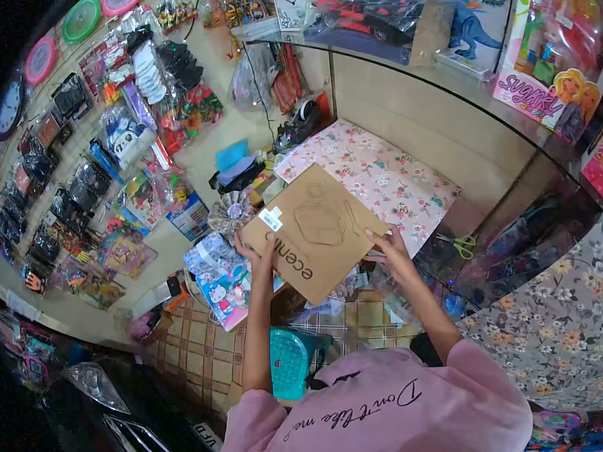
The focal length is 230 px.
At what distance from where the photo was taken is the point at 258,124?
130.5cm

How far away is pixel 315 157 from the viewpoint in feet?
2.38

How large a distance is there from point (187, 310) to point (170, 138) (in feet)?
4.12

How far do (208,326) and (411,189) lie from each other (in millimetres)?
1568

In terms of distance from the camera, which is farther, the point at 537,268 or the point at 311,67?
the point at 311,67

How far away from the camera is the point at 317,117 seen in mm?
775

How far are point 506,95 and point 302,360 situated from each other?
1033mm

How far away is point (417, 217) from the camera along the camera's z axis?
21.98 inches

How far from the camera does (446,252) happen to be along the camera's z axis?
2.182 ft

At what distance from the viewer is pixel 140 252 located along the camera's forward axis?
126.6 centimetres

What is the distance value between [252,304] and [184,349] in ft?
4.90

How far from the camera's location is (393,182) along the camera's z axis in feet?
2.05

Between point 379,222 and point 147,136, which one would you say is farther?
point 147,136

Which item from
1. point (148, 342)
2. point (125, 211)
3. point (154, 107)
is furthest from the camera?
point (148, 342)

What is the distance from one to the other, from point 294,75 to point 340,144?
322 mm

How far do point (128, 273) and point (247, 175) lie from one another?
1.11 m

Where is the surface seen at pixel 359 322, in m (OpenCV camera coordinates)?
(0.352, 0.614, 1.348)

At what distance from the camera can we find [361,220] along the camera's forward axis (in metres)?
0.44

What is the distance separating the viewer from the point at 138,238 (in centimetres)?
119.7

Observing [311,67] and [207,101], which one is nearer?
[311,67]

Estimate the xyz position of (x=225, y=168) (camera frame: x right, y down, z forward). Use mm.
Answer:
(-476, -351, 1348)

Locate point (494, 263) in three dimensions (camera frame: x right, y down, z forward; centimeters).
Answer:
(45.8, 9.4, 40.8)

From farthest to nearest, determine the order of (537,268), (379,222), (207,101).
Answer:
(207,101), (379,222), (537,268)
